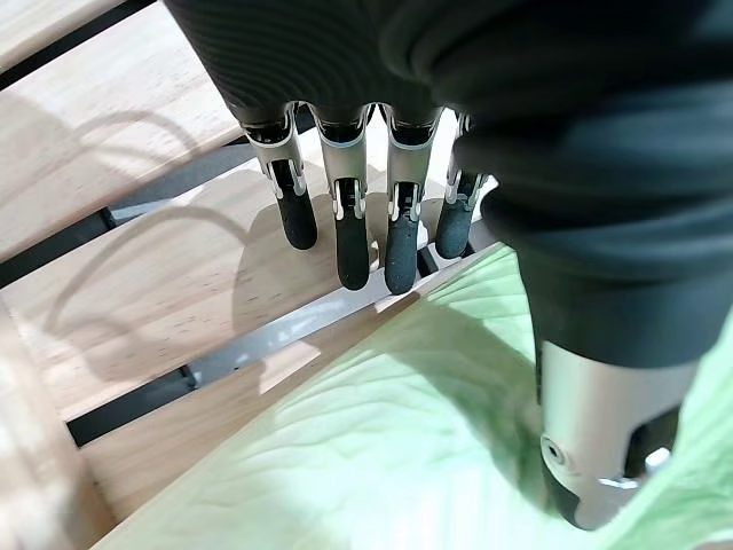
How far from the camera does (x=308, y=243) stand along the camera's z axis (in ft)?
0.515

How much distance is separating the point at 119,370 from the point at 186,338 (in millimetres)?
35

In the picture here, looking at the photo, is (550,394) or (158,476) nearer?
(550,394)

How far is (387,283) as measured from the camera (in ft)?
0.491

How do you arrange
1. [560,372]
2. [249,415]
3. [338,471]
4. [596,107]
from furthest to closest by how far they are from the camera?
[249,415], [338,471], [560,372], [596,107]

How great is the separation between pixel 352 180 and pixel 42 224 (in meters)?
0.149

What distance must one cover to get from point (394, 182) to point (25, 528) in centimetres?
19.4

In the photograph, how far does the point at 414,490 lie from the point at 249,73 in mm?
120

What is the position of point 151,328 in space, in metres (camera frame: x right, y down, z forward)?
(-0.104, 0.015, 0.167)

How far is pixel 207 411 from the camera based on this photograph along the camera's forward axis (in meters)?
0.162

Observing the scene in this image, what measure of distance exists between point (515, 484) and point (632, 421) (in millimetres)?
56

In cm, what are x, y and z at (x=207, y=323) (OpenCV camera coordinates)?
(-7.8, 1.3, 16.7)

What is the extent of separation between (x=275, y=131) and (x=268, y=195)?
0.054 m

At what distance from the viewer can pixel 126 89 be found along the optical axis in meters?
0.165

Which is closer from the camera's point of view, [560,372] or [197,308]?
[560,372]

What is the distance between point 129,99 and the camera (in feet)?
0.542

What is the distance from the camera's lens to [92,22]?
166 millimetres

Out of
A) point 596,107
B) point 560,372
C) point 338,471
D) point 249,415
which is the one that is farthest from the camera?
point 249,415

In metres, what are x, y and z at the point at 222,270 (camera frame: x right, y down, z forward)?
(-0.071, -0.012, 0.167)

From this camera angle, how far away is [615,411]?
0.064m

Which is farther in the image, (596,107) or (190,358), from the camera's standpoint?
(190,358)

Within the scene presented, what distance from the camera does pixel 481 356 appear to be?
124 millimetres

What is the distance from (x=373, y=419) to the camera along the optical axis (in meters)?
0.122
